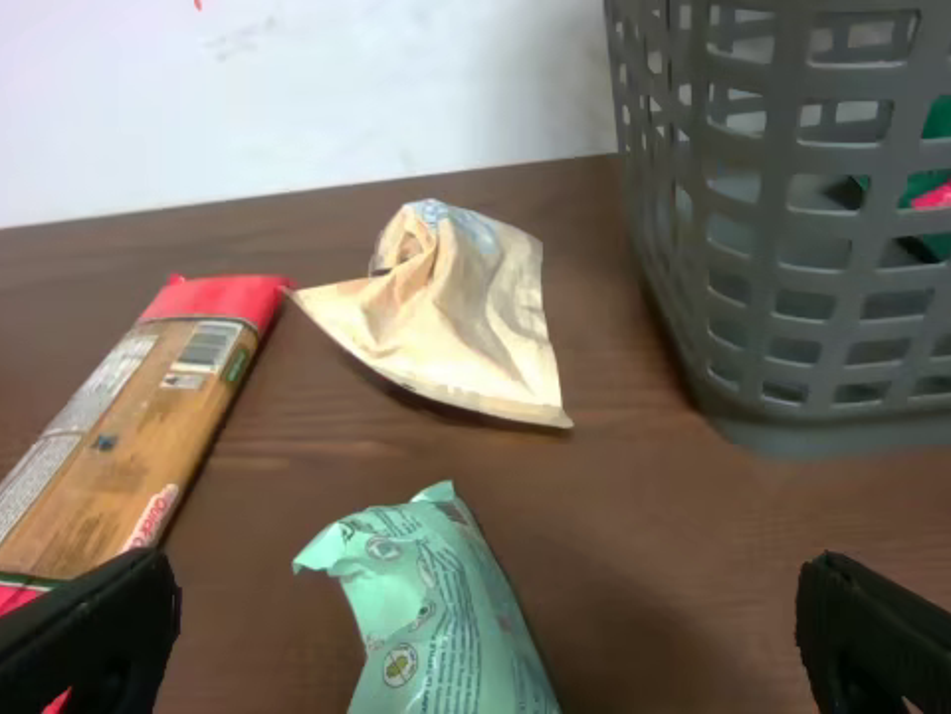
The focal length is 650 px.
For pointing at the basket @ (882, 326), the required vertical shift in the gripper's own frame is down.
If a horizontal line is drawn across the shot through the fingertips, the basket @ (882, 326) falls above it.
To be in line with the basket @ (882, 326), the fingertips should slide 14.7 centimeters to the right.
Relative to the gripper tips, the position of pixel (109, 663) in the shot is lower.
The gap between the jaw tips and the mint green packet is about 11.8 centimeters.
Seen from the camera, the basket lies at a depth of 23.5 centimeters.
